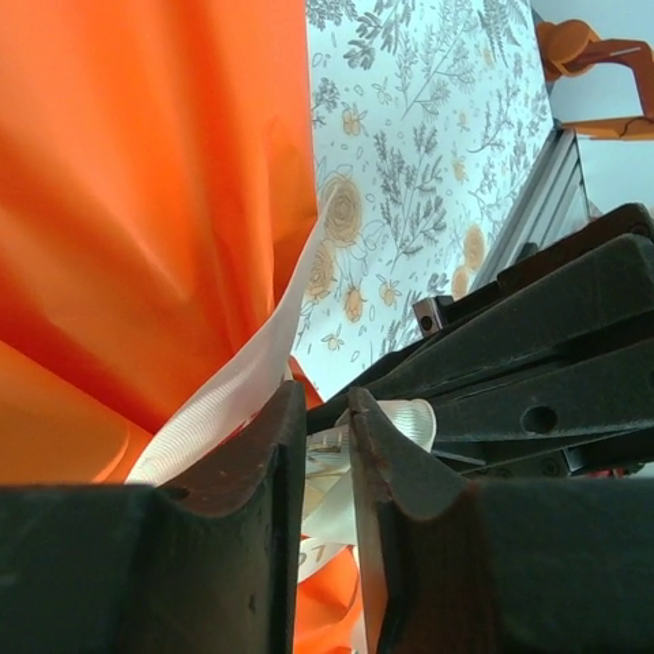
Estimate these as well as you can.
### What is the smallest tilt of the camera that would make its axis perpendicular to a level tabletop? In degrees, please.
around 51 deg

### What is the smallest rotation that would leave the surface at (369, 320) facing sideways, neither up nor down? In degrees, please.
around 90 deg

